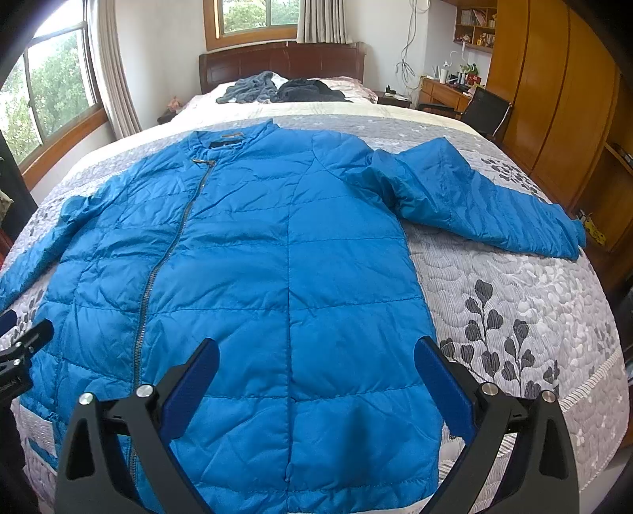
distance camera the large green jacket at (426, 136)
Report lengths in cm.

I can't answer that: there isn't a large green jacket in the photo.

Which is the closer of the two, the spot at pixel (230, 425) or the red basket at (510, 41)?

No red basket in view, so I can't say.

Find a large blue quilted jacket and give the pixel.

(245, 257)

